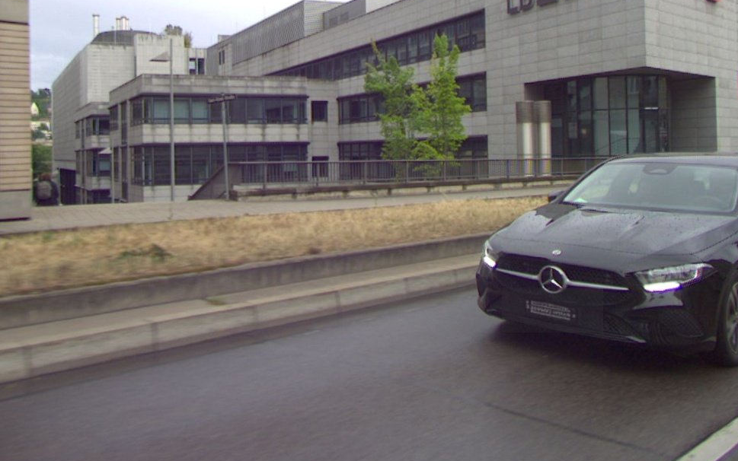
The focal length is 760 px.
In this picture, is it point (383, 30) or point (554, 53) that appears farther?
point (383, 30)

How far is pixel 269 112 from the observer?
64.7 meters

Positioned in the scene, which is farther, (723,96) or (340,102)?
(340,102)

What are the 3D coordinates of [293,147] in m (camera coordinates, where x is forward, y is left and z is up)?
(59.94, 6.05, 6.36)

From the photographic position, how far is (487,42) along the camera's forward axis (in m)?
45.0

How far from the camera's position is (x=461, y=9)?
47.2 metres

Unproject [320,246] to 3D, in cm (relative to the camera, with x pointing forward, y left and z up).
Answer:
(764, 50, -15)

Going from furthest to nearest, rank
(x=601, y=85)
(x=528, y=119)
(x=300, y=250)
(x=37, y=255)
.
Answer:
(x=601, y=85), (x=528, y=119), (x=300, y=250), (x=37, y=255)

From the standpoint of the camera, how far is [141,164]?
54.9 m

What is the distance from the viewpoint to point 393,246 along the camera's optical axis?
8104mm

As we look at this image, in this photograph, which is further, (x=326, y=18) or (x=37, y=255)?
(x=326, y=18)

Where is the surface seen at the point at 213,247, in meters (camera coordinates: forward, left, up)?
(7.16, 1.48, -0.16)

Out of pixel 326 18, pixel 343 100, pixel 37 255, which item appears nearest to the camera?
pixel 37 255

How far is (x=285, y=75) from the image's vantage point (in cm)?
5915

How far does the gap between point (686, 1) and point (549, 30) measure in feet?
20.8

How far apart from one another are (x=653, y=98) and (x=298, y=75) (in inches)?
1136

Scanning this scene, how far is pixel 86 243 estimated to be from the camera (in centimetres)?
831

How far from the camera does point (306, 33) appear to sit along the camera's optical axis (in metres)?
68.8

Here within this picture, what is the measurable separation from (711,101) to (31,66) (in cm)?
3776

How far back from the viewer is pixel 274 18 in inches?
2976

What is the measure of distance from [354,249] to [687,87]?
40579 millimetres

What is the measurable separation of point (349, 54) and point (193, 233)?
53439 millimetres

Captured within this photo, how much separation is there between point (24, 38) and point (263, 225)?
29.2ft
